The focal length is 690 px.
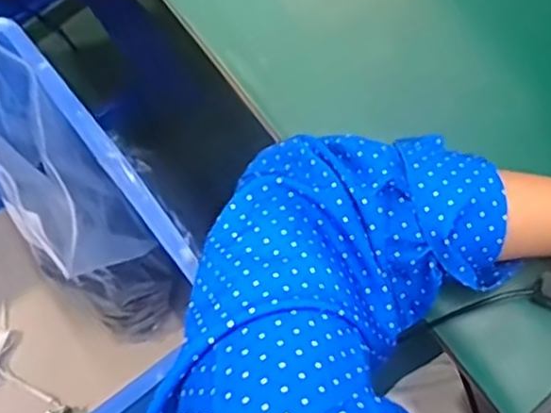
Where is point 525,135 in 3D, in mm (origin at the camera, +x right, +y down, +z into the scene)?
(206, -59, 538)

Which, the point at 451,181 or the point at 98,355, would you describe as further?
the point at 98,355

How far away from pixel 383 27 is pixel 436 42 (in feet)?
0.15

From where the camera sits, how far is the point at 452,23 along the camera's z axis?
54.6 cm

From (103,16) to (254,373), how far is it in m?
0.90

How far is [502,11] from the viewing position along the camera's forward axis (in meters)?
0.54

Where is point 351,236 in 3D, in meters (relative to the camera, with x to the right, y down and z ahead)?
(0.043, 0.016, 0.378)

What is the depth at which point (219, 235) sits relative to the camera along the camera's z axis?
15.21 inches

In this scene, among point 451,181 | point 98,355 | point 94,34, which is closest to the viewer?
point 451,181

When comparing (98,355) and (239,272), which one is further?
(98,355)

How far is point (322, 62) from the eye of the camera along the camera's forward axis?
0.54 m

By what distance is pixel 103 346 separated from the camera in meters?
0.96

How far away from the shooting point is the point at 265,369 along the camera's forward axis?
0.923ft

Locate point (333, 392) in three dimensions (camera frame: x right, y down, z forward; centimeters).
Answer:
(2.4, 7.3, 27.2)

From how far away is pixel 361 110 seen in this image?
55.0cm

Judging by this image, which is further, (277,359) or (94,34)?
(94,34)

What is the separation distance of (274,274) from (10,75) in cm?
52.3

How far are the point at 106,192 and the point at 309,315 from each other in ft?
1.58

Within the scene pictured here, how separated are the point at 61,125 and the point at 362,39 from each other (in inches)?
13.62

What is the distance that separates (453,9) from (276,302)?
0.34 m

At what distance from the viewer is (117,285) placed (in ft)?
2.70

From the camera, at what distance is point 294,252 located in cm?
35.3

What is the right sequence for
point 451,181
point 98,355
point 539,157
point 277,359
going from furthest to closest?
point 98,355 → point 539,157 → point 451,181 → point 277,359
